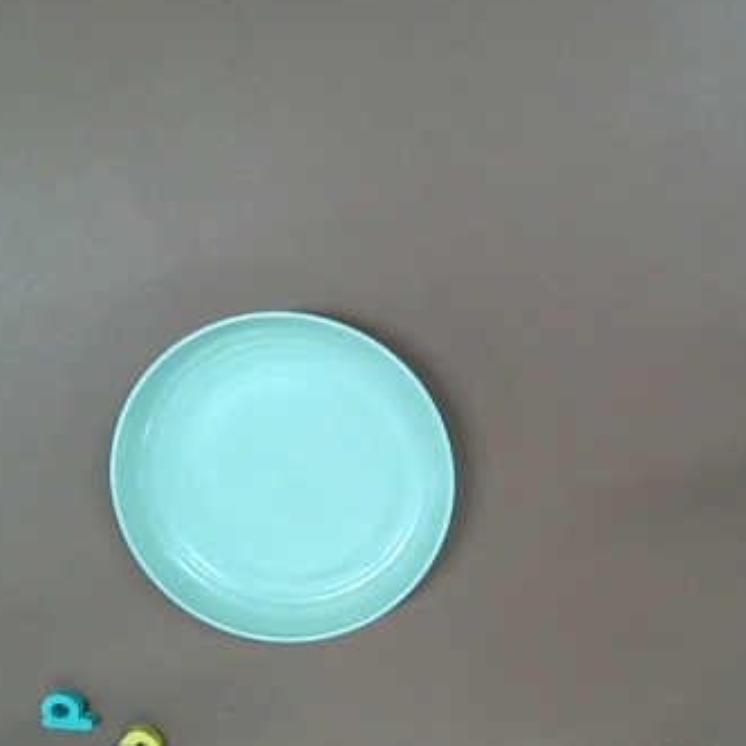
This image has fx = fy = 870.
| distance camera to the blue plate (cm) | 52 |
| the blue plate physical width (cm) | 20 |
